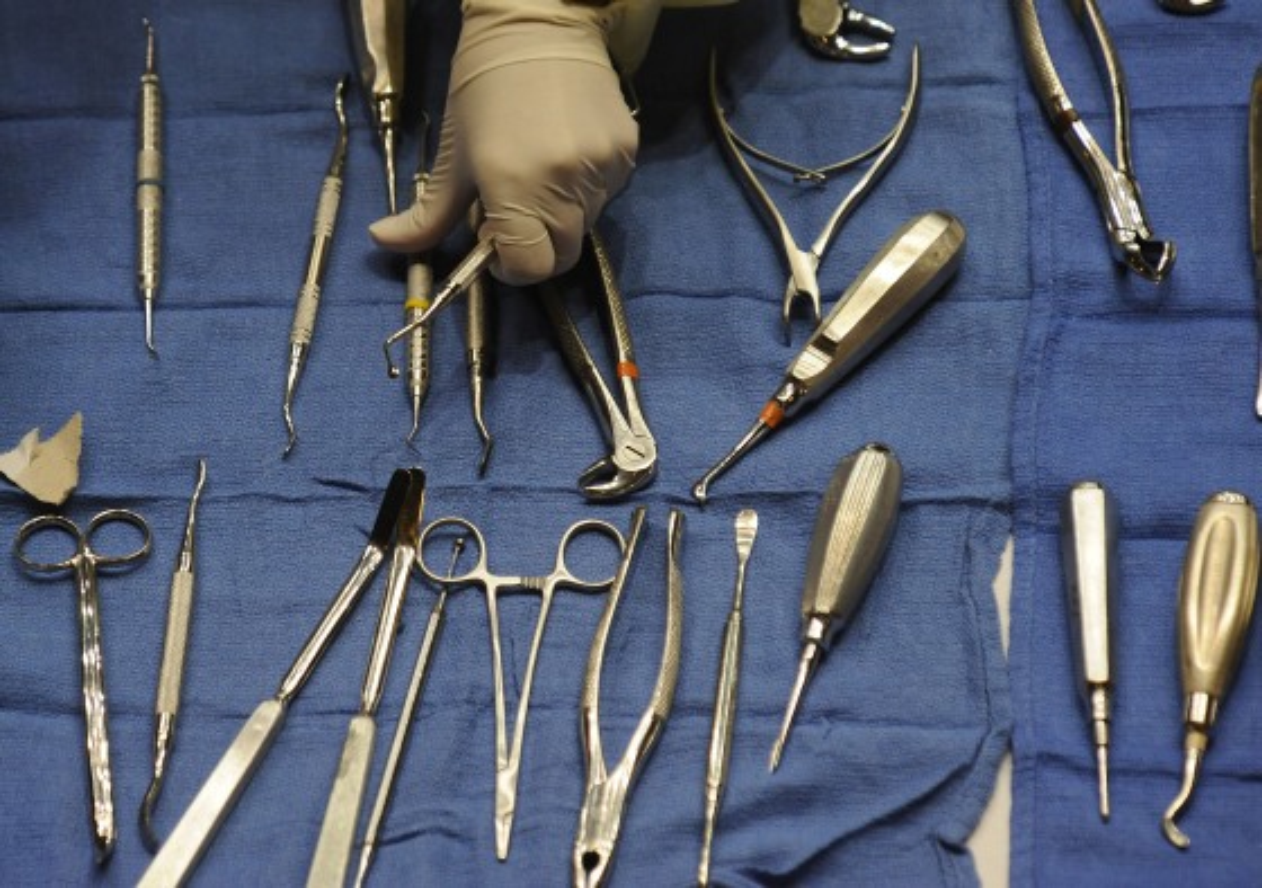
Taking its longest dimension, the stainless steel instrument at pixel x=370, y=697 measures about 16.8 cm.
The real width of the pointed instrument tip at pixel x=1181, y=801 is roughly 0.5 cm.
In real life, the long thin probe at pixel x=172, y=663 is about 16.2 cm long.
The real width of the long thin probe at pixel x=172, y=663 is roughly 0.8 cm.
